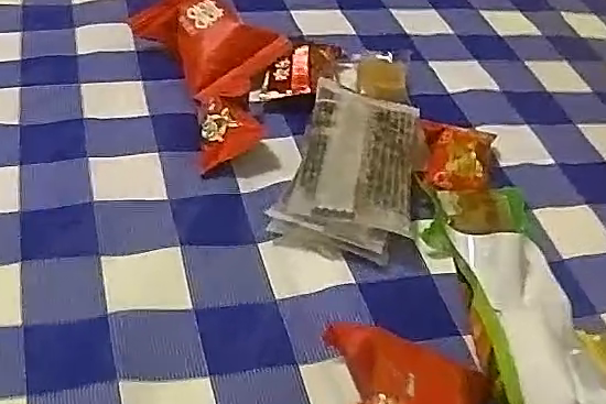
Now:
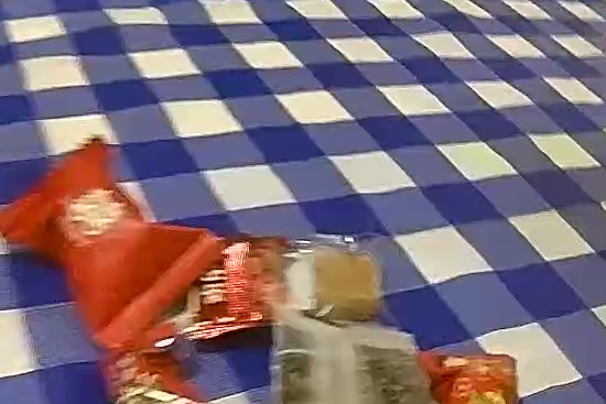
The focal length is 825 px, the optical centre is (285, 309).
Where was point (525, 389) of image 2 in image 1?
[504, 160]
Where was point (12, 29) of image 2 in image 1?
out of view
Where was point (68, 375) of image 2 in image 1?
[173, 120]
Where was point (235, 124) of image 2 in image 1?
out of view
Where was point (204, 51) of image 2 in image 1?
out of view
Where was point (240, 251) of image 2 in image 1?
[305, 51]
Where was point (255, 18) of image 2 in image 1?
out of view
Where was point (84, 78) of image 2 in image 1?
out of view
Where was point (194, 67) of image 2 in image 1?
out of view
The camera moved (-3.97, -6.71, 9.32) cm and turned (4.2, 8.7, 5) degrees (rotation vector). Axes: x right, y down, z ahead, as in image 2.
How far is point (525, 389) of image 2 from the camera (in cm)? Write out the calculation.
Match in image 1: (504, 160)
Lens distortion: too large to triangulate
Depth by eye ≈ 25.0 cm
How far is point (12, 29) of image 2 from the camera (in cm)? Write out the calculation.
Match in image 1: out of view, so can't triangulate
Depth by eye ≈ 39.0 cm
